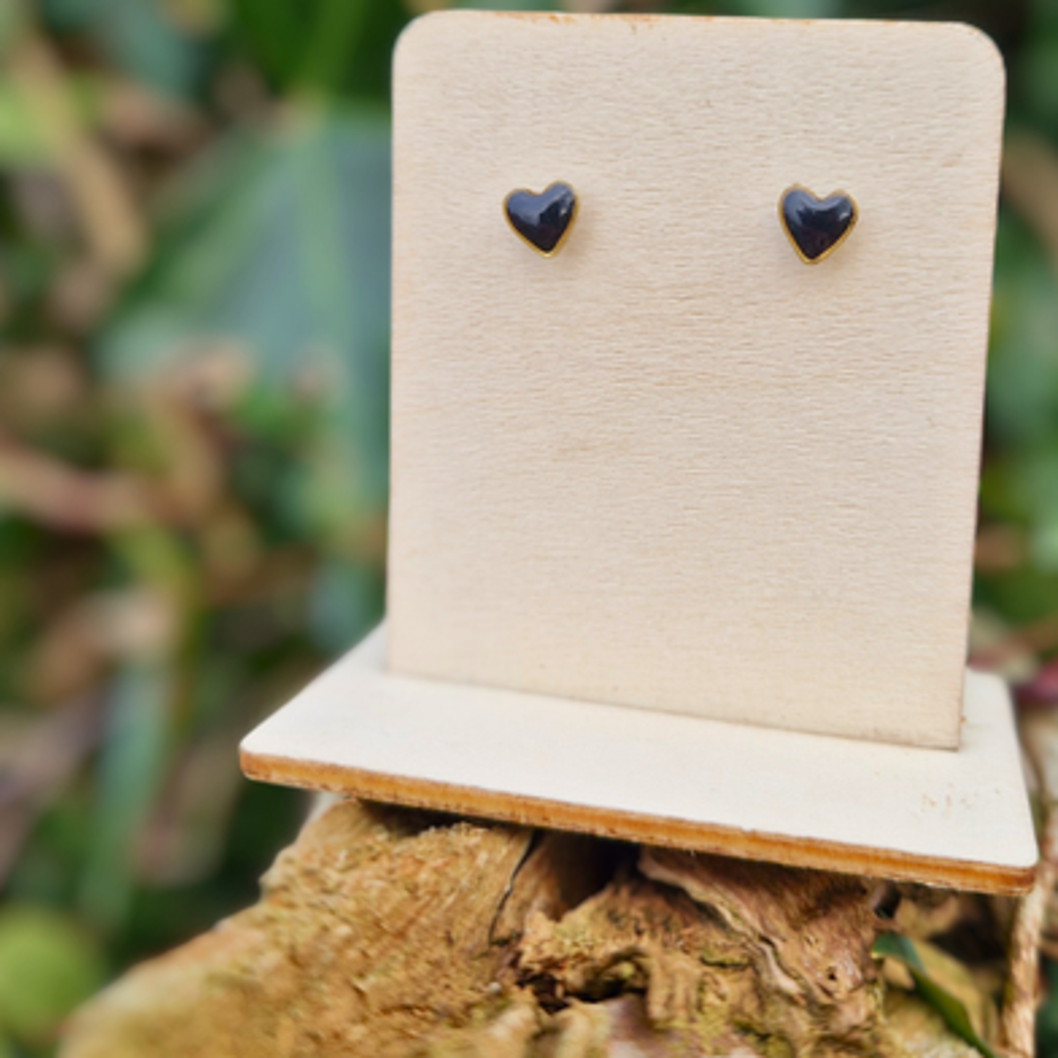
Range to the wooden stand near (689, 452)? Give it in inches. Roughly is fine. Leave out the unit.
5

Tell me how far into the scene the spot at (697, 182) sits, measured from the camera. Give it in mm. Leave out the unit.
129

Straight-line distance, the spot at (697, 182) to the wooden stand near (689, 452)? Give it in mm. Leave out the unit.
21

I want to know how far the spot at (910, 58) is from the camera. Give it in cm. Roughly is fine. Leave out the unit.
12

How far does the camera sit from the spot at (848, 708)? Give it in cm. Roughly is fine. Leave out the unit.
13

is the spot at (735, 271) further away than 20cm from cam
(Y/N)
N.

